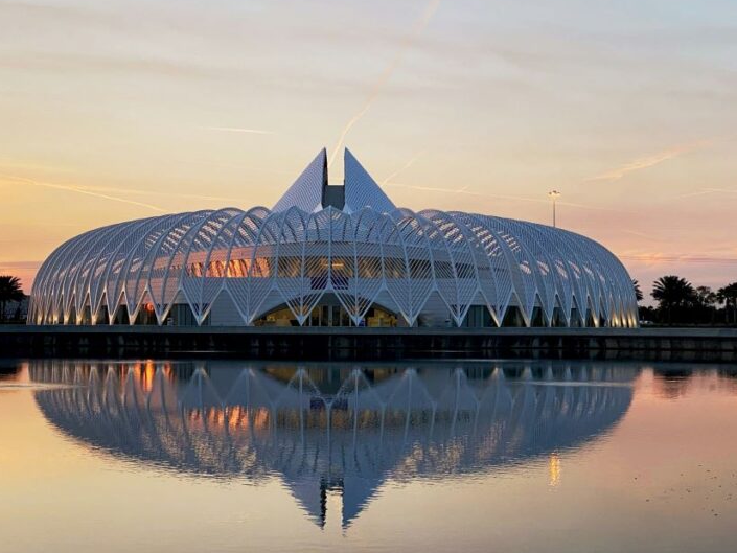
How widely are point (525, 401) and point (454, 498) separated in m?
18.5

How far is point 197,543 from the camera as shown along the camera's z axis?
15.2 meters

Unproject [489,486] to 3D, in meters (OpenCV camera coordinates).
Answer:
(2.17, 3.77, 19.86)

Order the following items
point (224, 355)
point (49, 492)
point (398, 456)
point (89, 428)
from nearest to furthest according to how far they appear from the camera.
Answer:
point (49, 492) < point (398, 456) < point (89, 428) < point (224, 355)

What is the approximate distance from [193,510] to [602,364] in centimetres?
4939

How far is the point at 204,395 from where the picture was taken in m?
38.2

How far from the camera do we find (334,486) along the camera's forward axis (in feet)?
65.0

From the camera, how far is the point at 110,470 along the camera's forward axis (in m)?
21.5

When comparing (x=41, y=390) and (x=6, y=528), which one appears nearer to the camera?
(x=6, y=528)

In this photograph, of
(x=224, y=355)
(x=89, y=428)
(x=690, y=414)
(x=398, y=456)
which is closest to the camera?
(x=398, y=456)

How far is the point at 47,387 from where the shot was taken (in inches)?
1681

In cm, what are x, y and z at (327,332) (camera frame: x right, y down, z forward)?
(-292, 404, 7913)

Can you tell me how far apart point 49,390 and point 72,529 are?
85.6 feet

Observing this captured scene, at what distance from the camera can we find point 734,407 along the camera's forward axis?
36.5m

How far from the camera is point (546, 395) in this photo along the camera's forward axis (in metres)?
39.5

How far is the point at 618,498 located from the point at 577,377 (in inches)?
1256

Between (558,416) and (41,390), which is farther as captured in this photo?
(41,390)

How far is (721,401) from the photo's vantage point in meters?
38.6

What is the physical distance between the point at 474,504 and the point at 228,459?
6.68m

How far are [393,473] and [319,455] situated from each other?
2856 mm

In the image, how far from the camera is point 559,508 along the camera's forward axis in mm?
17862

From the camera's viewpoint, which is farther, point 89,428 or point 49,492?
point 89,428

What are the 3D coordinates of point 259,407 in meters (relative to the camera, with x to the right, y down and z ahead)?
(-3.35, 4.03, 34.01)
